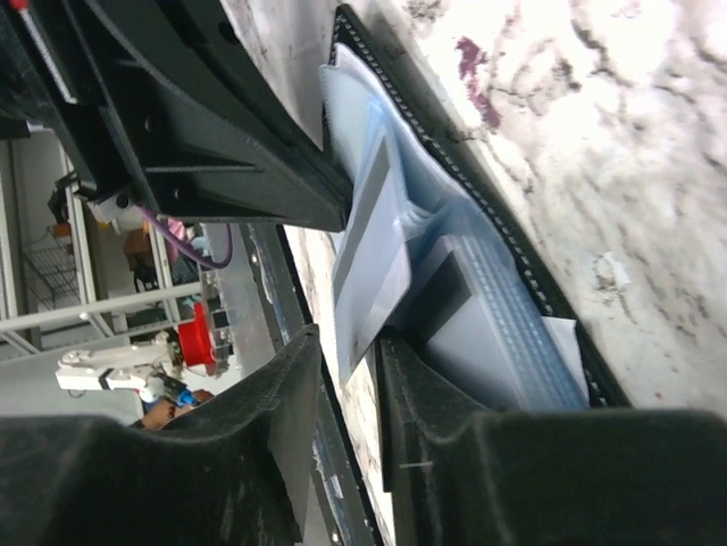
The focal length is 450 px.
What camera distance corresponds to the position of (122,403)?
7.858 feet

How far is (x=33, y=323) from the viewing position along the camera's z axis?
1.910m

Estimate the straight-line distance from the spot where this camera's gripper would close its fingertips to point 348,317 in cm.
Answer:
1.9

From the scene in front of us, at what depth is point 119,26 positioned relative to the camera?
136mm

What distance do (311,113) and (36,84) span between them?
107 millimetres

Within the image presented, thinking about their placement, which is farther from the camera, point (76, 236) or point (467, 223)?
point (76, 236)

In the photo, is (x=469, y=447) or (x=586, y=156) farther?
(x=586, y=156)

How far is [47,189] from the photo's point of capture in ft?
7.273

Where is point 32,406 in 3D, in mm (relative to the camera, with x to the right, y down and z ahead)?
(-1702, 662, 2235)

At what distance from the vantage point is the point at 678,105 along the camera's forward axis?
2.66 inches

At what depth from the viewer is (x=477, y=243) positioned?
0.349ft

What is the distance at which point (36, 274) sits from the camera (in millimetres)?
2171

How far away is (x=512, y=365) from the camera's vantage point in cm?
9.7

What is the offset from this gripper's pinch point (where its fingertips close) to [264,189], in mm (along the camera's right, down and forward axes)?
(-34, -53, 23)

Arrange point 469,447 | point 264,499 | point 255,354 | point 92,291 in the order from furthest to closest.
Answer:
point 92,291
point 255,354
point 264,499
point 469,447

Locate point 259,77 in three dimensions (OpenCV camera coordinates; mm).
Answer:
(-40, -74, 167)

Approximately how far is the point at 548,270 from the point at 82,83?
0.520 feet

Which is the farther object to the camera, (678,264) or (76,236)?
(76,236)

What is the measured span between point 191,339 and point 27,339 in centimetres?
153.5

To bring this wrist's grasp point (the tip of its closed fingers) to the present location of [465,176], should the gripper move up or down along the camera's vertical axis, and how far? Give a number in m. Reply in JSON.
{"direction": "up", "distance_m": 0.044}

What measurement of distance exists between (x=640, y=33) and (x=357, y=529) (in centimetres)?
31.8

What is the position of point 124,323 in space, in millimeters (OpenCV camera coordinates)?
(-1347, 263, 2452)

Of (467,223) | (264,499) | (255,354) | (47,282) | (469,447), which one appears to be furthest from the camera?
(47,282)

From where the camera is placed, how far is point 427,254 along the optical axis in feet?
0.396

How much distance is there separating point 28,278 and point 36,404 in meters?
0.647

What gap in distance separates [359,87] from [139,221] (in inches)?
95.63

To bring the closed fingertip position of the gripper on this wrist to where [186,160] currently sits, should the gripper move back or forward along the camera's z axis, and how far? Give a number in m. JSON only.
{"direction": "forward", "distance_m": 0.024}
